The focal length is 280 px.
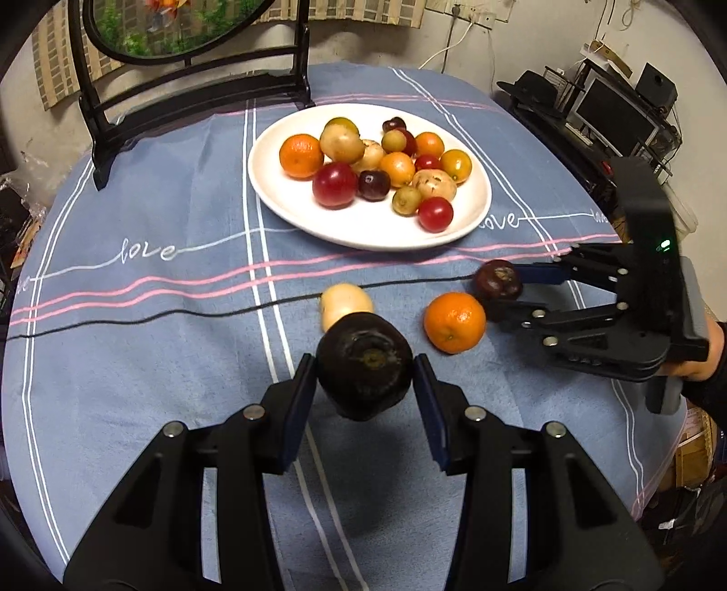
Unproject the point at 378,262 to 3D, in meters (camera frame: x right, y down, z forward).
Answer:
(0.013, -0.021, 0.233)

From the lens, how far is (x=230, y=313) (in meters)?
0.192

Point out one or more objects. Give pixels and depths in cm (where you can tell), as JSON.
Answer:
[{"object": "plate", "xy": [282, 199]}, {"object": "dark fruit", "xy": [365, 366], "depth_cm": 11.3}, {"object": "pale fruit", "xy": [346, 305]}, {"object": "cloth", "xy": [136, 363], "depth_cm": 15.6}]

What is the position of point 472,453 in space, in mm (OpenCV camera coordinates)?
(31, 46, 64)

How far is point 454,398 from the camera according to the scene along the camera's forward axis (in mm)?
87

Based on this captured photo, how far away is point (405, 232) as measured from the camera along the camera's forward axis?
24.5 centimetres

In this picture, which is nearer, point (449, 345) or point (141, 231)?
point (449, 345)

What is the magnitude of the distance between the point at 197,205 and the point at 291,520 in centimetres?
28.0

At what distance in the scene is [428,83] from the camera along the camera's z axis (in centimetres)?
44.6

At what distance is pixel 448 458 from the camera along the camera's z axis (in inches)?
2.52

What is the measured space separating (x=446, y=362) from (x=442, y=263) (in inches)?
3.47

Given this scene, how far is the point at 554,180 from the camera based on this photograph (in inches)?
13.49

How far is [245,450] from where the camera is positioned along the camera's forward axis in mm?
60

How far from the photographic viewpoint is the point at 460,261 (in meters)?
0.241

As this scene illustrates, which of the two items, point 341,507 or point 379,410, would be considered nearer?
point 379,410

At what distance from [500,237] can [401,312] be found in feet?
0.479

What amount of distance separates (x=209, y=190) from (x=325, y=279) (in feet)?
0.531

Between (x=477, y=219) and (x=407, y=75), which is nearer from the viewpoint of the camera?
(x=477, y=219)
